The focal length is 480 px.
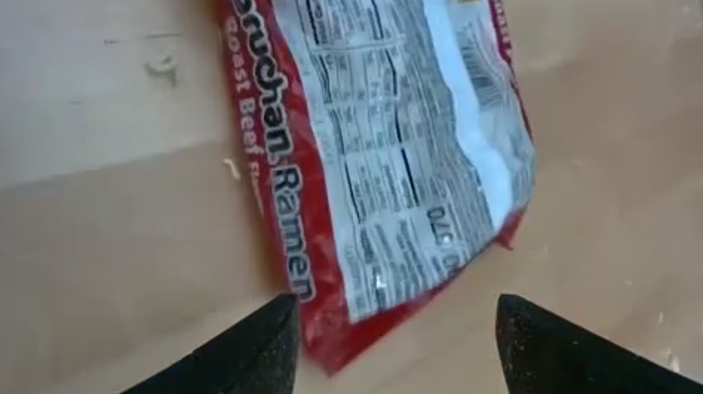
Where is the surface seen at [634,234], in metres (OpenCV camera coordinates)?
(0.163, 0.022, 0.274)

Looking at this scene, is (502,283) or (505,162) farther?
(502,283)

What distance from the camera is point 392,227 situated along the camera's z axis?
0.143 metres

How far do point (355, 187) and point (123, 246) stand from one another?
0.064 metres

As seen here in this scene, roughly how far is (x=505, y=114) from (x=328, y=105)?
69 millimetres

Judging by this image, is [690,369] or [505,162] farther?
[690,369]

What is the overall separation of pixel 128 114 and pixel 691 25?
39.3 cm

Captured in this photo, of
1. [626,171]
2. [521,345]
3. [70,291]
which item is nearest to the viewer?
[521,345]

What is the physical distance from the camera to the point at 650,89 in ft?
1.001

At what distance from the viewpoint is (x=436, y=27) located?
15.5 centimetres

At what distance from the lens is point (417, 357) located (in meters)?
0.173

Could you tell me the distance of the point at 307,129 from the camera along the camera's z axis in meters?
0.134

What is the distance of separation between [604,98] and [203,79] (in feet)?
0.739

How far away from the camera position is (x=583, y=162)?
0.825ft

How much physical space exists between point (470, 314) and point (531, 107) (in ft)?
0.342

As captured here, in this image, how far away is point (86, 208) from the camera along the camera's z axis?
120mm

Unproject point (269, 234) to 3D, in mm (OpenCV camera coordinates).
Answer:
(-25, 12, 144)

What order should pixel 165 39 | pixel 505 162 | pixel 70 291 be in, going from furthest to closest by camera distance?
pixel 505 162 > pixel 165 39 > pixel 70 291

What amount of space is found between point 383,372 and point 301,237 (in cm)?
6.2

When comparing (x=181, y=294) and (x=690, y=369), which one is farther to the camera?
(x=690, y=369)

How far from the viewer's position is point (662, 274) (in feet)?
0.946

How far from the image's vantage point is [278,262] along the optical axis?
14.5 cm

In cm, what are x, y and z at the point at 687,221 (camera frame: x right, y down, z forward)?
(22.4, 1.6, 31.6)
